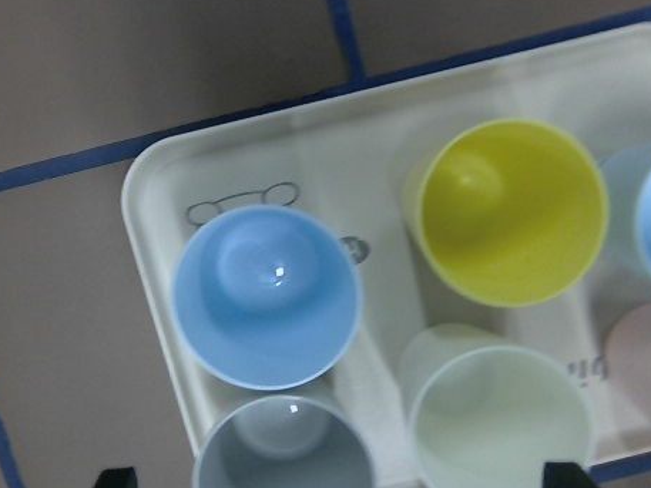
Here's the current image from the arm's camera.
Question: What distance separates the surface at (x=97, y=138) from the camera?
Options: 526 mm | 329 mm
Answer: 329 mm

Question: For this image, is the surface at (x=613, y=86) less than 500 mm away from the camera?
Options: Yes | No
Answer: Yes

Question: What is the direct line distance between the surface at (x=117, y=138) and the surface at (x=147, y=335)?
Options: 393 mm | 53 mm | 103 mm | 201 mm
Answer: 103 mm

